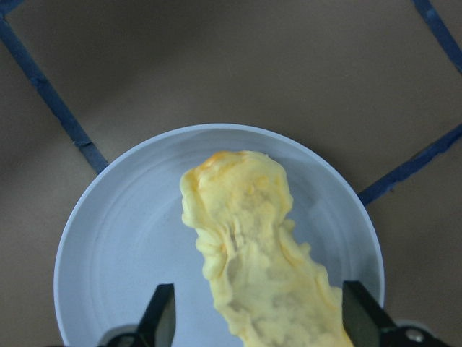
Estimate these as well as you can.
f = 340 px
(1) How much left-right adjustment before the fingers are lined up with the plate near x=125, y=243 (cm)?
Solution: 8.2cm left or so.
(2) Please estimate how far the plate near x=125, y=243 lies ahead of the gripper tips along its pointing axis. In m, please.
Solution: 0.060m or so.
